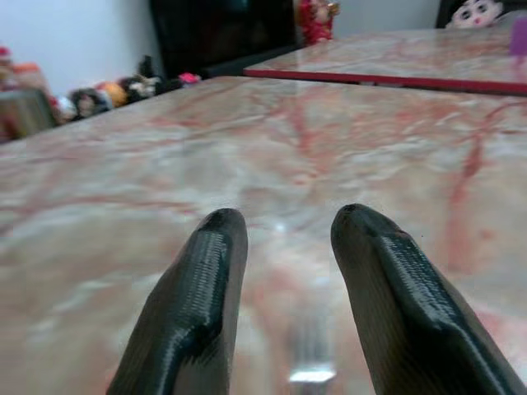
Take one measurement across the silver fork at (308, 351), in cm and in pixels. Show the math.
Actual size ≈ 2.6 cm
Endpoints: (292, 351), (333, 351)
Size in the image = 333 − 292 = 41 px
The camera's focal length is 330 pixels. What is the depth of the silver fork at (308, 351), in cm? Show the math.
Distance from the camera = focal length × actual size ÷ size in the image = 330 × 2.6 ÷ 41 = 20.9 cm
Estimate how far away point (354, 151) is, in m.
0.45
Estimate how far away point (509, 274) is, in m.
0.25
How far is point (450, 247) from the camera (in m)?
0.28
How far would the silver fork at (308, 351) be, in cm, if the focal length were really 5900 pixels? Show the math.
Distance from the camera = focal length × actual size ÷ size in the image = 5900 × 2.6 ÷ 41 = 374.1 cm
